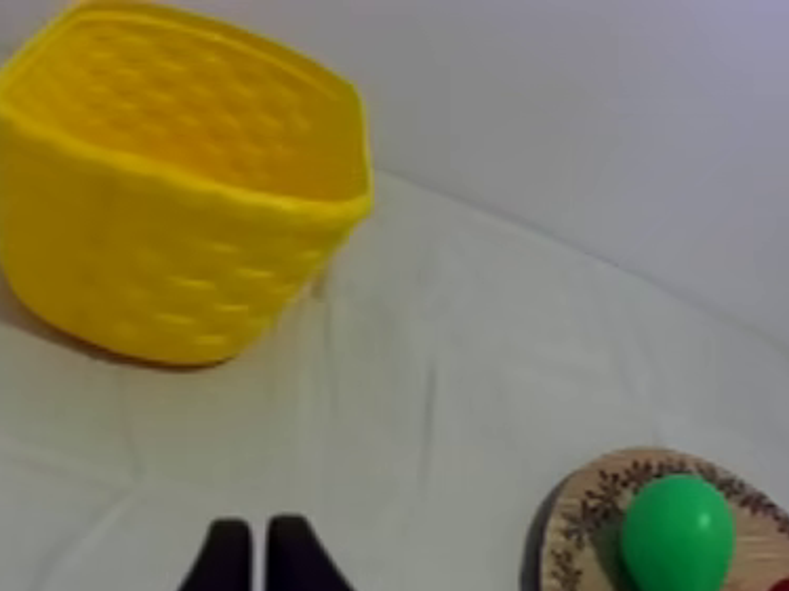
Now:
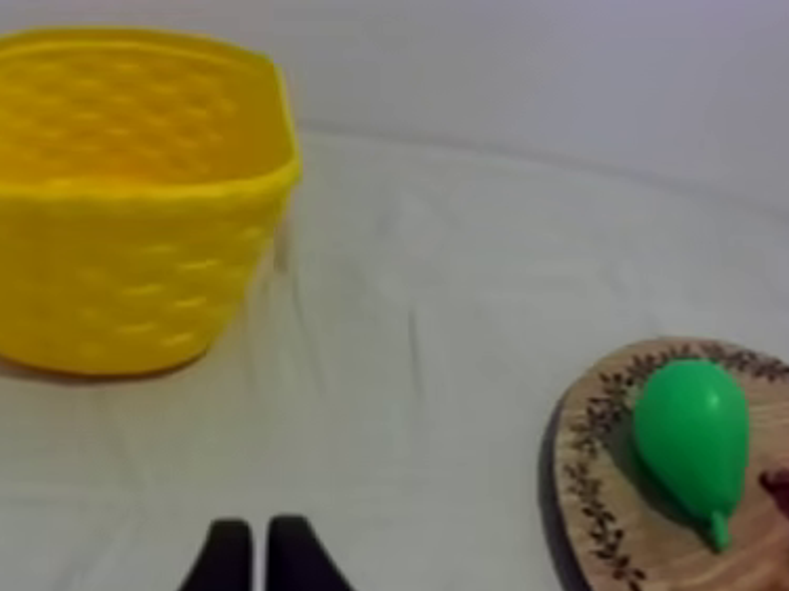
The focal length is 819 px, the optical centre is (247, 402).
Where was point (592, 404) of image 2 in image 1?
[587, 497]
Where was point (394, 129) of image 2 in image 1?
[449, 185]
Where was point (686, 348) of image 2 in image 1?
[683, 463]
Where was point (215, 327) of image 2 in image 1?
[248, 336]
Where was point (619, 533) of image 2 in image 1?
out of view
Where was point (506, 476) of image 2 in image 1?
[493, 547]
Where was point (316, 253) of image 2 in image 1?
[353, 288]
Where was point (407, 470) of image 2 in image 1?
[402, 519]
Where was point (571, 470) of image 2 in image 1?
[557, 555]
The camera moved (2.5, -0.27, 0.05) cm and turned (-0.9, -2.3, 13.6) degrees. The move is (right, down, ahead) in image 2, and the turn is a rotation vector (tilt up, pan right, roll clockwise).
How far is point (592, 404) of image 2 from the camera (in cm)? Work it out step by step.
In image 1: (587, 497)
Lens distortion: too large to triangulate
Estimated depth ≈ 42.6 cm
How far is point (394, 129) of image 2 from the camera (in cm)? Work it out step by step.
In image 1: (449, 185)
Lens distortion: too large to triangulate
Estimated depth ≈ 67.4 cm
